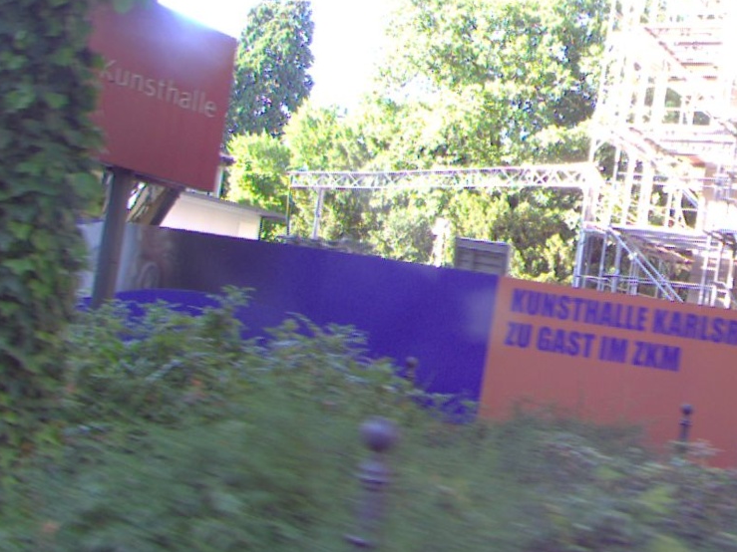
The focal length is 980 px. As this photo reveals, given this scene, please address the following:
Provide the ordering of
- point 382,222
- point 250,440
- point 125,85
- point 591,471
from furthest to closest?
1. point 382,222
2. point 125,85
3. point 591,471
4. point 250,440

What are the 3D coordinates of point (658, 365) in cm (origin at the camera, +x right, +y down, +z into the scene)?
(271, 81, 894)

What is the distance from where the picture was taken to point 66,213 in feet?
15.4

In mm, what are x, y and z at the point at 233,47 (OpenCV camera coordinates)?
(-1154, -2013, 9717)

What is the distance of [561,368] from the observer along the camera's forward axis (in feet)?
30.6

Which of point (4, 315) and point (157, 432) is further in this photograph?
point (157, 432)

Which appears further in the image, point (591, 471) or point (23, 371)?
point (591, 471)

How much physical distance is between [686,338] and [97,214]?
5895 millimetres

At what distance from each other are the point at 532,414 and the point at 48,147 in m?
4.29

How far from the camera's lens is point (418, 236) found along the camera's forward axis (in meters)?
46.7

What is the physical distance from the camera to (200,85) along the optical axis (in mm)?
9511

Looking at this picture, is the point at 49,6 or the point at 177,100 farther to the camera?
the point at 177,100

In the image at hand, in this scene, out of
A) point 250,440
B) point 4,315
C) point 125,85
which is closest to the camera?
point 4,315

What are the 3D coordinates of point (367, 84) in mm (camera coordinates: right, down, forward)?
(184, -9660, 53617)

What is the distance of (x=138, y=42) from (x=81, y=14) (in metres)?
4.54

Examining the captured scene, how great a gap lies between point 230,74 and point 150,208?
10204 mm

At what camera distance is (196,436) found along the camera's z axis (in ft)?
18.7

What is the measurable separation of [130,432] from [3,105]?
2338mm

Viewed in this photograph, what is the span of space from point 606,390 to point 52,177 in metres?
5.95

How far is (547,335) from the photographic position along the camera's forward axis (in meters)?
9.43

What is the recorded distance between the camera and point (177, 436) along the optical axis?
5.83 metres

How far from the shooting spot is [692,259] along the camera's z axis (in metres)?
20.8

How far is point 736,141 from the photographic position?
17.8 meters
